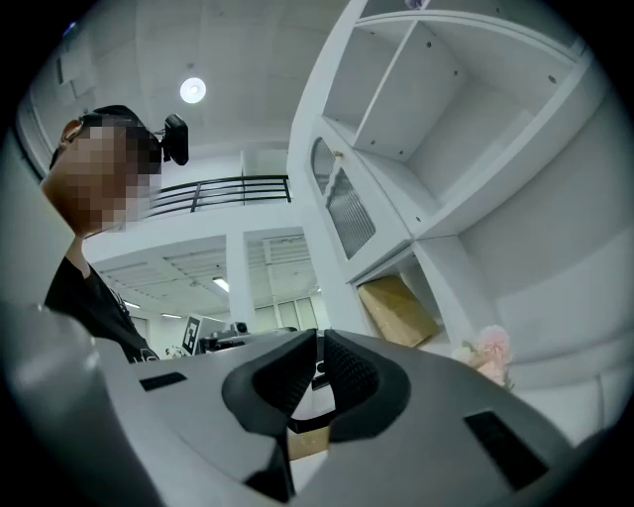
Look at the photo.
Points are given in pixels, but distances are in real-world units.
The point at column 432, row 139 to the point at column 336, row 313, how far?
=> Around 146 cm.
I want to know how far the point at column 225, row 150 is from the camera.
=> Looks like 288 cm.
Please tell me the depth of the point at column 432, row 139 as seen from the camera.
=> Somewhere near 35 cm.
